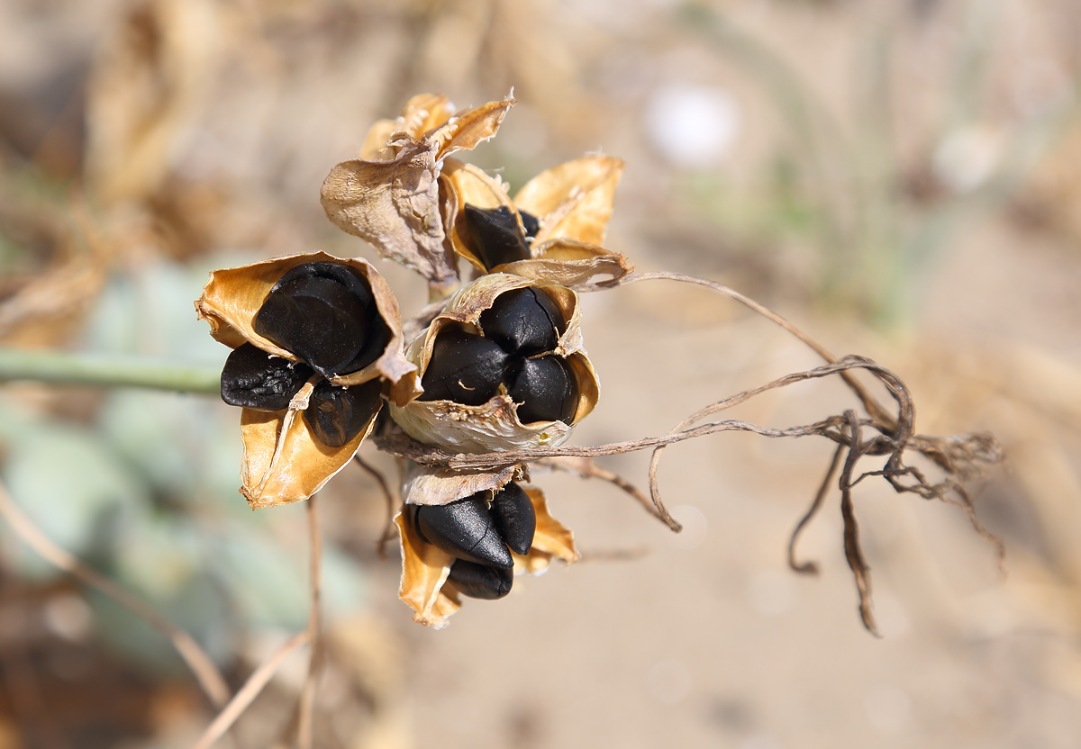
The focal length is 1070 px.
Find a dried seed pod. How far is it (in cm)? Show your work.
Location: (286, 430)
Endpoints: (302, 255), (304, 497)
Span in pixels = sqrt((304 - 302)^2 + (497 - 255)^2) = 242 px
Physical span ≈ 2.6 cm
Depth = focal length * physical span / span in pixels = 1070 * 2.6 / 242 = 11.5 cm
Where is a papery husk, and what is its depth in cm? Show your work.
Location: (252, 291)
Endpoints: (206, 284), (414, 365)
Span in pixels = sqrt((414 - 206)^2 + (365 - 284)^2) = 223 px
Physical span ≈ 2.4 cm
Depth = focal length * physical span / span in pixels = 1070 * 2.4 / 223 = 11.5 cm
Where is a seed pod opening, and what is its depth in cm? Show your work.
Location: (502, 405)
Endpoints: (423, 442), (577, 297)
Span in pixels = sqrt((577 - 423)^2 + (442 - 297)^2) = 212 px
Physical span ≈ 2.3 cm
Depth = focal length * physical span / span in pixels = 1070 * 2.3 / 212 = 11.6 cm
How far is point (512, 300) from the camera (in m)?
0.119
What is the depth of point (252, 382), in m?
0.117
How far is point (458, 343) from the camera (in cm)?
11.7
